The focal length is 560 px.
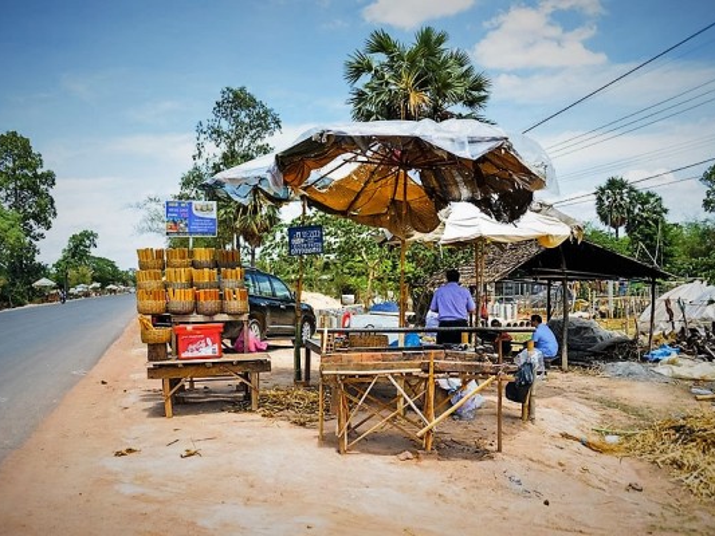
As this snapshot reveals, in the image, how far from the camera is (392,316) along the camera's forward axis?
1262cm

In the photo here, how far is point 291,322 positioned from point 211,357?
7573 millimetres

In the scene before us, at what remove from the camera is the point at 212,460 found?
5.28m

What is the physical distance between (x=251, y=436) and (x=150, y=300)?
2357 millimetres

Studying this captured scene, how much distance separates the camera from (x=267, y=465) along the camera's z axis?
5.13 metres

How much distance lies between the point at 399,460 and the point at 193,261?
4.02 metres

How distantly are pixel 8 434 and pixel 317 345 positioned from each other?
364 centimetres

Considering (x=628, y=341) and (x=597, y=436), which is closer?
(x=597, y=436)

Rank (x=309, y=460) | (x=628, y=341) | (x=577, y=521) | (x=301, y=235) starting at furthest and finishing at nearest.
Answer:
(x=628, y=341) → (x=301, y=235) → (x=309, y=460) → (x=577, y=521)

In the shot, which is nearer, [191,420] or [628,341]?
[191,420]

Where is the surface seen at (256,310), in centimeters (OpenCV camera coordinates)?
(-241, 101, 1358)

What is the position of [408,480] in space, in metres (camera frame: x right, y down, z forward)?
(0.44, 1.84, 4.85)

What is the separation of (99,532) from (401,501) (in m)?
2.12

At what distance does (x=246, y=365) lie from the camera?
7.12 meters

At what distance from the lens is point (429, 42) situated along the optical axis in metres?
16.4

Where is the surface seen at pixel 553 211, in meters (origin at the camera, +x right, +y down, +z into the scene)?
(3.66, -1.06, 10.40)

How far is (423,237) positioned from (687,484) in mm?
6298

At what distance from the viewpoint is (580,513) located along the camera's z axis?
14.5 ft

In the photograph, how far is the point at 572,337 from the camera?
51.5ft

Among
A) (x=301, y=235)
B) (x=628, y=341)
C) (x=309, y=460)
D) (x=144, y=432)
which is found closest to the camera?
(x=309, y=460)

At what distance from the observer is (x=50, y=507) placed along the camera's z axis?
4175mm

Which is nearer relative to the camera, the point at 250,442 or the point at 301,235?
the point at 250,442

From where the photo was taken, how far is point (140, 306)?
7.36 m
